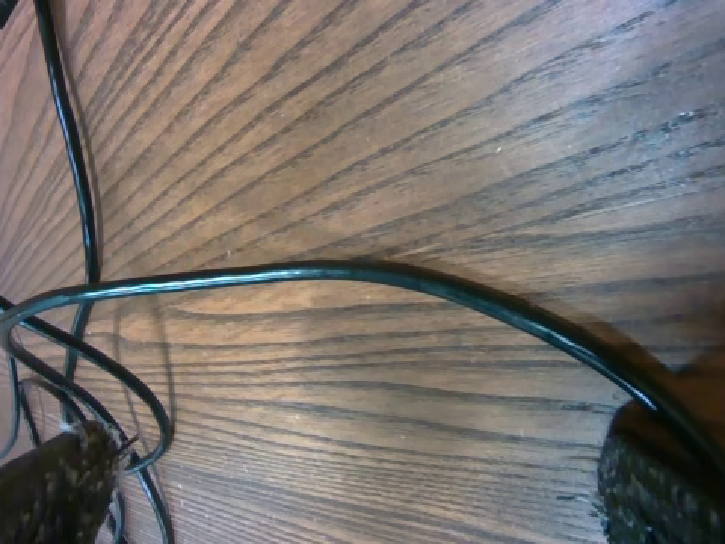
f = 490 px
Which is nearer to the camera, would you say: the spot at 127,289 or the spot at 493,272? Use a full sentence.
Of the spot at 127,289 and the spot at 493,272, the shallower in depth is the spot at 493,272.
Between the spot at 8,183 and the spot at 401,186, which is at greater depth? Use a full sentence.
Seen from the camera, of the spot at 8,183 and the spot at 401,186 the further one is the spot at 8,183.
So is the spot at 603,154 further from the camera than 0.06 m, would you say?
yes
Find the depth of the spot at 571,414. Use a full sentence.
The photo places the spot at 571,414 at a depth of 0.100 m.
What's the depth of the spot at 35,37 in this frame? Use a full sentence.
The photo places the spot at 35,37 at a depth of 0.191 m.
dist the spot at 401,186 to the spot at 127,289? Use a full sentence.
distance from the spot at 401,186 to the spot at 127,289 is roughly 0.119 m
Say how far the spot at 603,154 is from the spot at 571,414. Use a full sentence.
The spot at 603,154 and the spot at 571,414 are 0.052 m apart.
